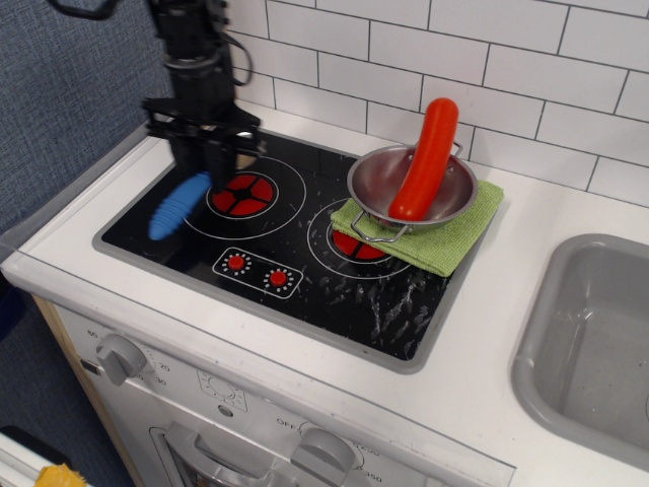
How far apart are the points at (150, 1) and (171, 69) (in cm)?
4.5
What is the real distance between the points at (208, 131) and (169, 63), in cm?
6.7
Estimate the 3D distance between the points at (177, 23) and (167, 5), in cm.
1.5
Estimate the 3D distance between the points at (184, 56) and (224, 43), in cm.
4.1
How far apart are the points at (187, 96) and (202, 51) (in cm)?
3.8
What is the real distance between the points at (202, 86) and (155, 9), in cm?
5.9
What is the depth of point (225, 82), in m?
0.465
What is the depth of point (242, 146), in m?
0.465
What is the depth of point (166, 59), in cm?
43.1
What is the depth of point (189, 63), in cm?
42.5
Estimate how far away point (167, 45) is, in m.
0.425
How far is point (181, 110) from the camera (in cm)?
45.9
